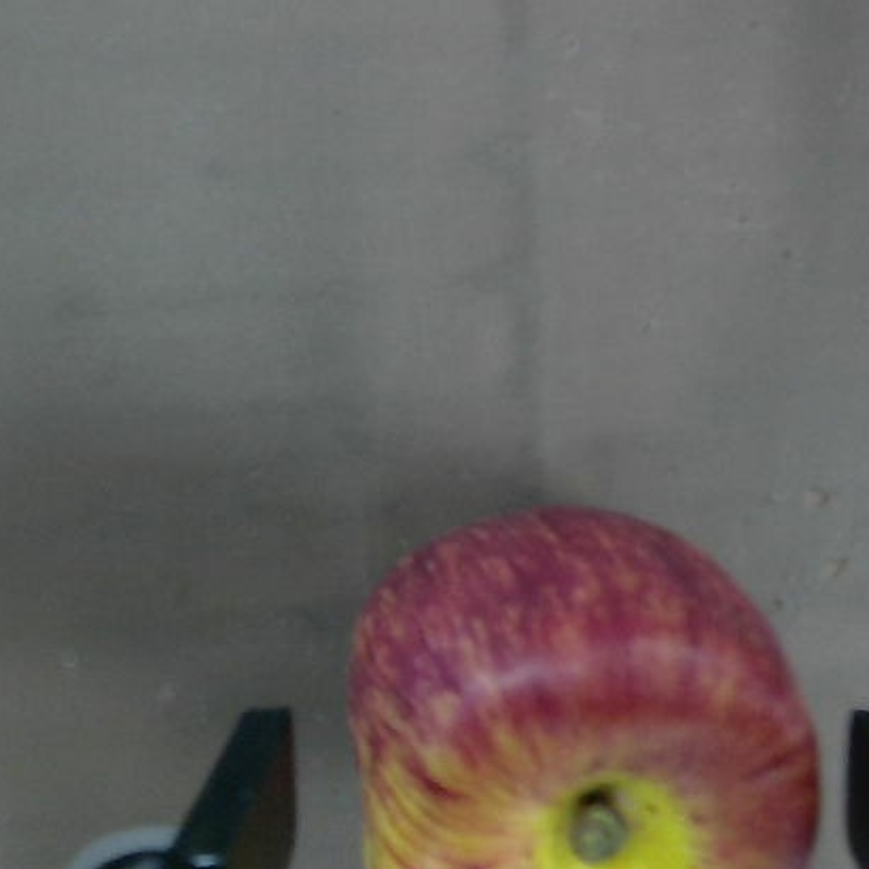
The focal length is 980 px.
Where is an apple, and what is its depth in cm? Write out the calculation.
Location: (583, 734)
Opposite edges: (352, 720), (810, 720)
Size in the image = 810 - 352 = 458 px
Real size: about 6.3 cm
Depth = focal length * real size / size in the image = 980 * 6.3 / 458 = 13.5 cm
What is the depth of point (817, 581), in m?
0.185
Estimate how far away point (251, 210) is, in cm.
16.8
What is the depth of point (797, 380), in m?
0.177
